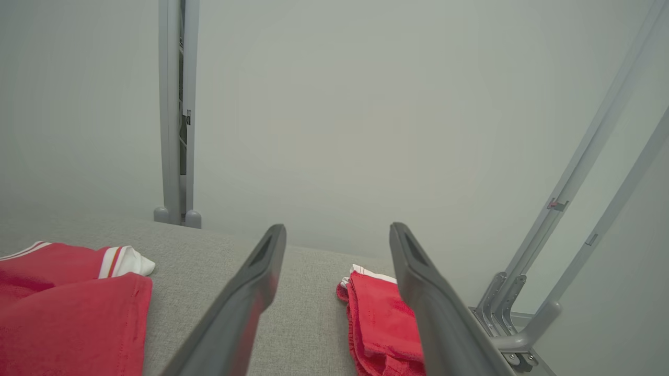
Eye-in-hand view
1. Depth reading at the straight posts near (575, 167)?
1: 54 inches 2: 27 inches
2
2. please estimate depth for the surface at (235, 156)
1: 25 inches 2: 14 inches
1
3. What distance is the surface at (293, 157) from the camera at?
1: 26 inches 2: 8 inches 3: 14 inches 4: 4 inches
1
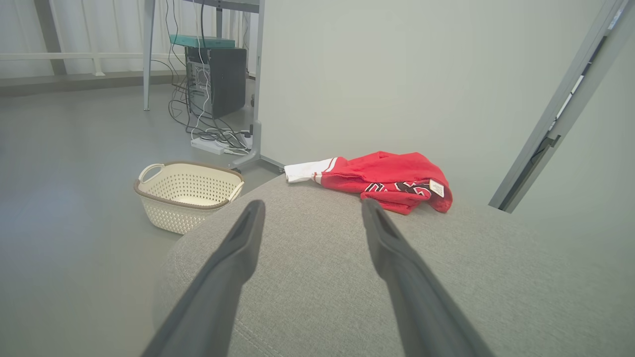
4. Depth reading at the surface at (519, 53)?
1: 24 inches 2: 12 inches 3: 8 inches 4: 17 inches
1
5. please estimate depth for the garment near (392, 181)
1: 12 inches 2: 17 inches 3: 24 inches
2
6. What distance is the surface at (543, 284) from the camera at?
1: 2 inches 2: 12 inches 3: 6 inches 4: 3 inches
2
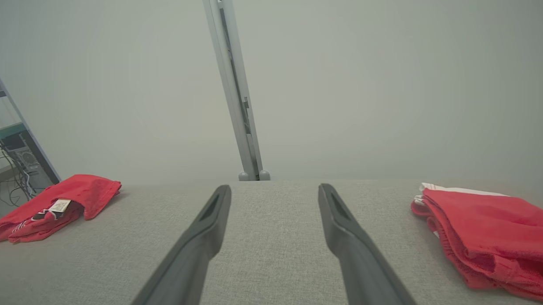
7. Depth reading at the garment near (52, 205)?
1: 15 inches 2: 30 inches
1
8. please estimate depth for the surface at (459, 30)
1: 31 inches 2: 20 inches
2
9. What distance is the surface at (64, 261) from the camera at?
1: 12 inches 2: 23 inches
1
